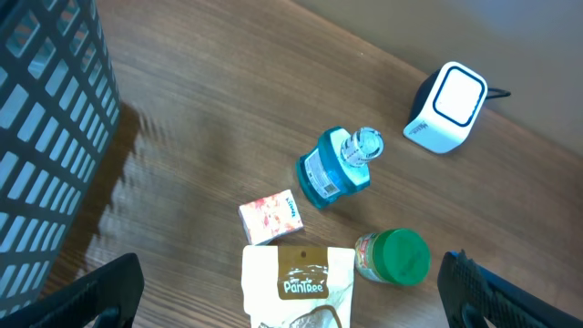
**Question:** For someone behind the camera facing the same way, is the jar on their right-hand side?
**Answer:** yes

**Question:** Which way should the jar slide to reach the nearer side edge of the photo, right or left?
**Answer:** right

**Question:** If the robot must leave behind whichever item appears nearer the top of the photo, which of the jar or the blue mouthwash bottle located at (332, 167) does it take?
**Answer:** the jar

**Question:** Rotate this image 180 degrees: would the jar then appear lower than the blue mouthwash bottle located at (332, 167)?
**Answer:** no

